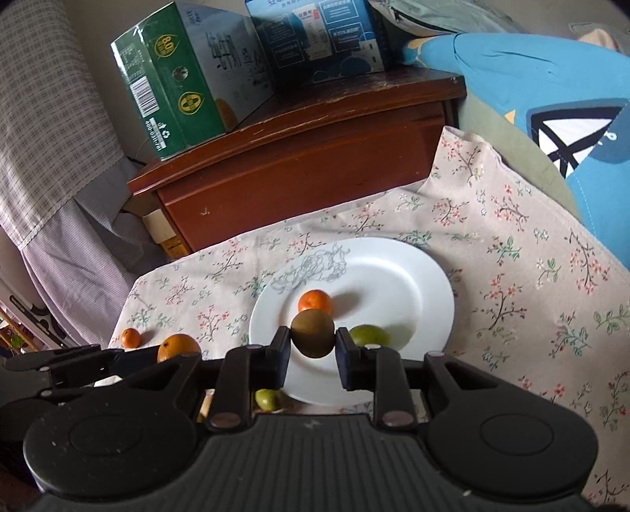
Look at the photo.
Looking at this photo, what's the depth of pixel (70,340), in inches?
25.4
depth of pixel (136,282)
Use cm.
46.4
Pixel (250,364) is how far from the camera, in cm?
8.8
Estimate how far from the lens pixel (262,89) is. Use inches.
19.1
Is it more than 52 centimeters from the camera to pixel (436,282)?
no
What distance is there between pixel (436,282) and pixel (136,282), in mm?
481
